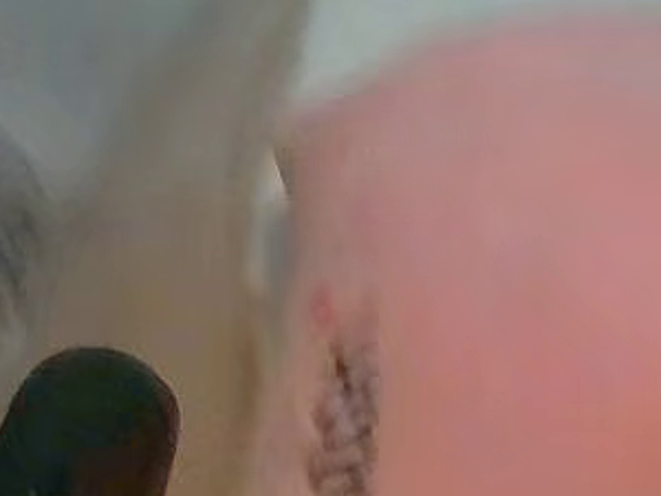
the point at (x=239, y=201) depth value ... 417 mm
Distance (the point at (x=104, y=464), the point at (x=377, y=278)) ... 104 mm
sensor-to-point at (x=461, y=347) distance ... 157 mm
